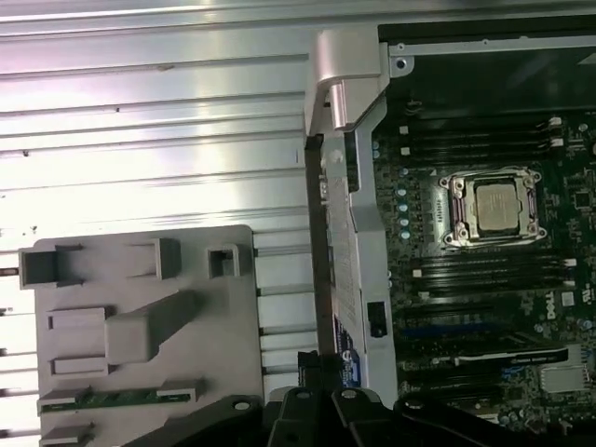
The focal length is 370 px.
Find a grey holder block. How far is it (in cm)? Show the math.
Location: (141, 280)
Opposite edges: (36, 347), (259, 331)
Size in pixels = √((259 − 36)² + (347 − 331)²) = 224 px
Physical size ≈ 21.8 cm
Depth = focal length × physical size / size in pixels = 370 × 21.8 / 224 = 36.0 cm
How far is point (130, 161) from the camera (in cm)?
37.2
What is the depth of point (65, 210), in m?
0.369
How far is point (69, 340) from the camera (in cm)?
35.5
